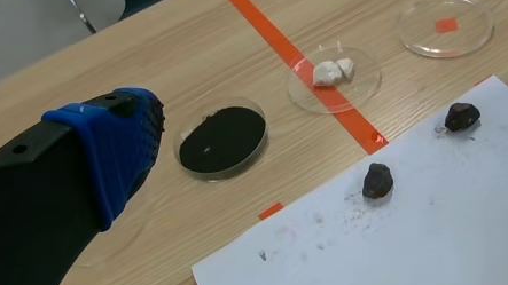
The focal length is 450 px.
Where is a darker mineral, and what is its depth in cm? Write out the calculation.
Location: (378, 182)
Opposite edges: (377, 164), (377, 198)
Size in pixels = 198 - 164 = 34 px
Actual size: about 2.5 cm
Depth = focal length * actual size / size in pixels = 450 * 2.5 / 34 = 33.1 cm
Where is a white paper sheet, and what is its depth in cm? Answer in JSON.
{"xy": [458, 276], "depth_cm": 28.9}
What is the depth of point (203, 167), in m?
0.391
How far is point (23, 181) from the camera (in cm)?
7.1
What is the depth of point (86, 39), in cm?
58.6
